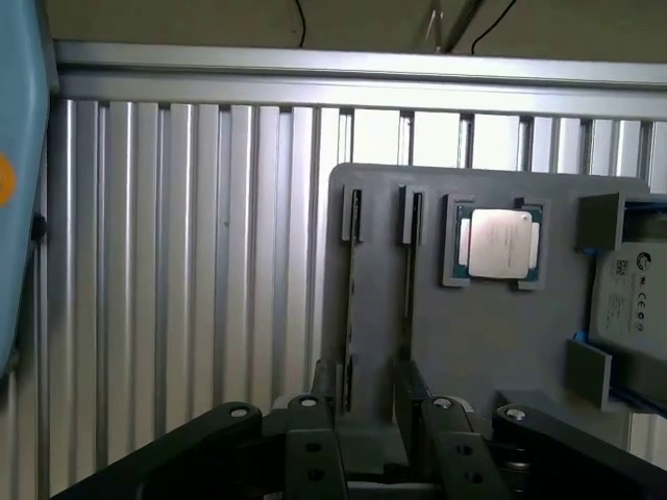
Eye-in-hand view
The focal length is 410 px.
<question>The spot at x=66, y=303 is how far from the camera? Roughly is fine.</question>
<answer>0.28 metres</answer>
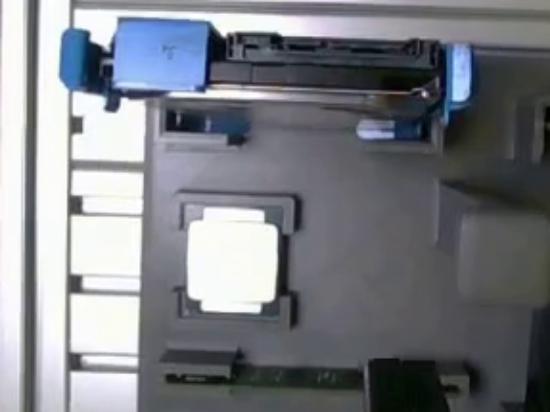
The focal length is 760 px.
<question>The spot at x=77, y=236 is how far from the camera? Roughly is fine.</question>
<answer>0.39 metres</answer>
